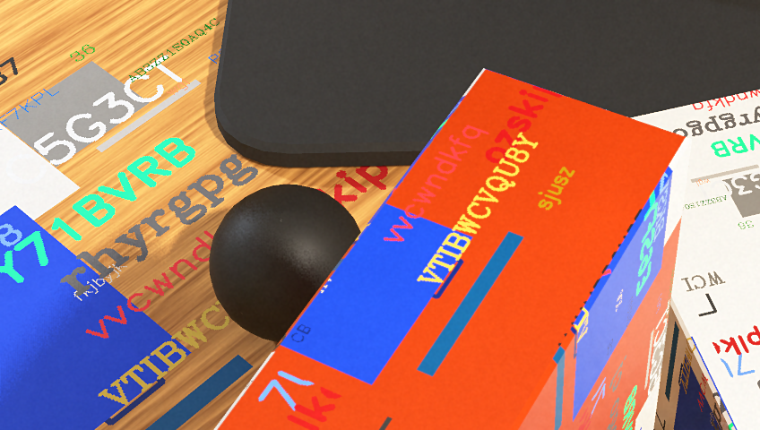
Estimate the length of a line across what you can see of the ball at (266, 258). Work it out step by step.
Actual size ≈ 4.1 cm
Edge pixels: (226, 312), (318, 190)
Apparent size = √((318 - 226)² + (312 - 190)²) = 153 px
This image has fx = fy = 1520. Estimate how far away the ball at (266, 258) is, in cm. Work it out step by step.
Distance = focal length · actual size / apparent size = 1520 · 4.1 / 153 = 40.7 cm
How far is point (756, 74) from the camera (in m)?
0.464
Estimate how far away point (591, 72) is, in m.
0.469
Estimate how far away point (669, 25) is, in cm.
48.1
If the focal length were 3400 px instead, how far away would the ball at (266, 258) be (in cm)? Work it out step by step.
Distance = focal length · actual size / apparent size = 3400 · 4.1 / 153 = 91.1 cm
